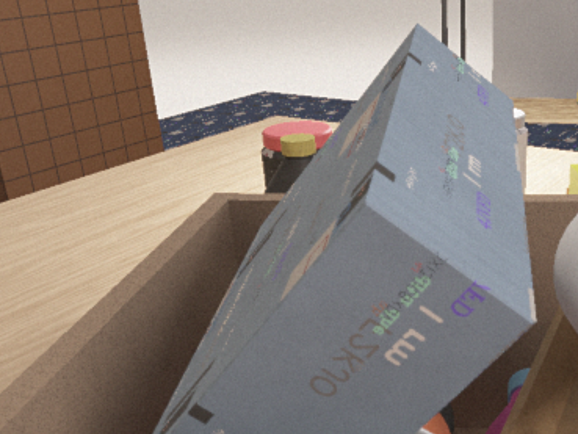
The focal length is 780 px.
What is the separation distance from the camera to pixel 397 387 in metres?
0.233

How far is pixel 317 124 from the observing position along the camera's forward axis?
2.603ft

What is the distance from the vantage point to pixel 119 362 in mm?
367

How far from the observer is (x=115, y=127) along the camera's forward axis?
1.770 m

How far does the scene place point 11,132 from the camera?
1598 mm

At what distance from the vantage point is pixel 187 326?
0.440 metres

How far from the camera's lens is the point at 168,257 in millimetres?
421

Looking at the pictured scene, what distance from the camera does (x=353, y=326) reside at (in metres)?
0.226
